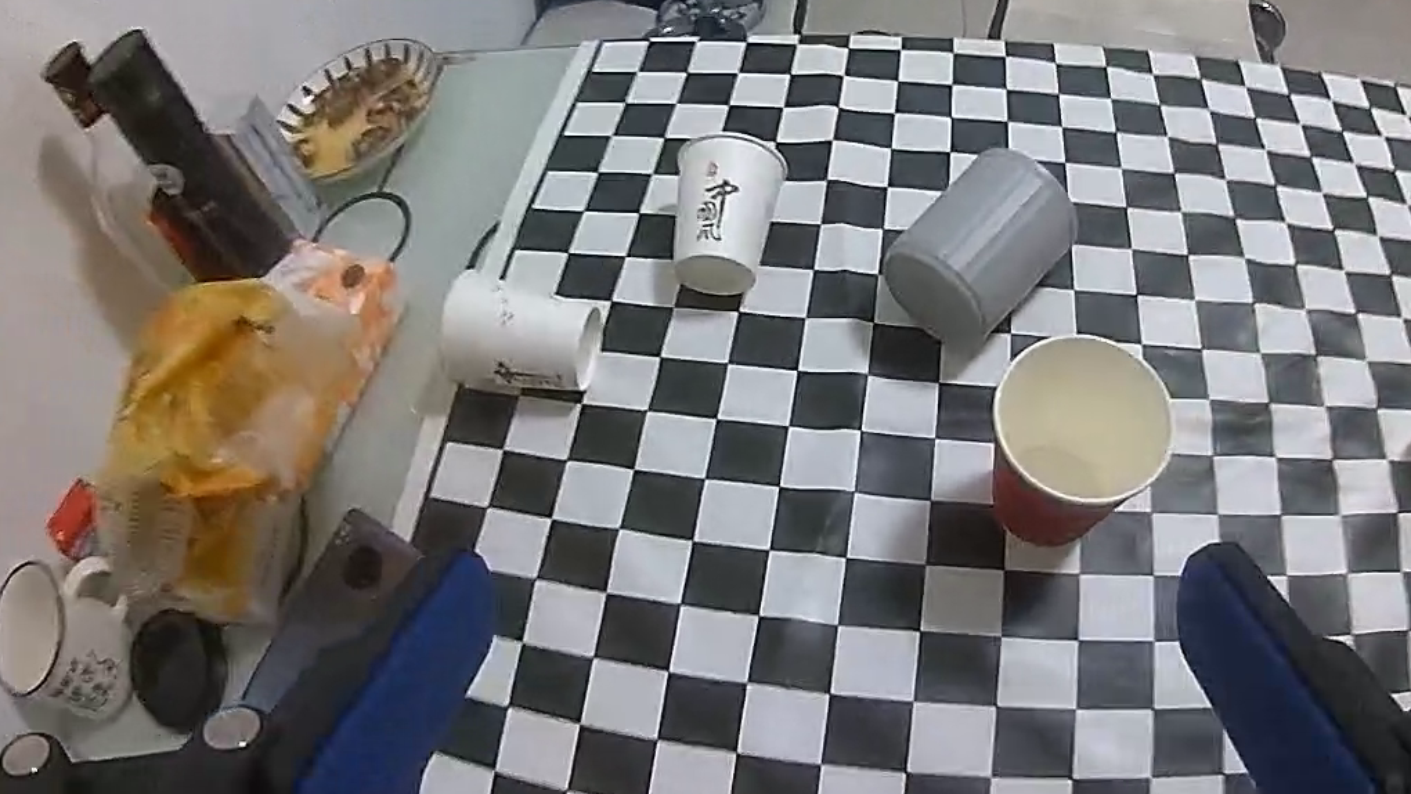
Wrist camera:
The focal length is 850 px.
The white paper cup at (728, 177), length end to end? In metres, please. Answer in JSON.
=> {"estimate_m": 0.105}
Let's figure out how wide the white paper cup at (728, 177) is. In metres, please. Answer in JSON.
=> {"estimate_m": 0.061}
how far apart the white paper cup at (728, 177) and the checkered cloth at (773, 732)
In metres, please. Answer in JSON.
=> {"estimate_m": 0.331}
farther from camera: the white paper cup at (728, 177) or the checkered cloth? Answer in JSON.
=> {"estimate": "white paper cup"}
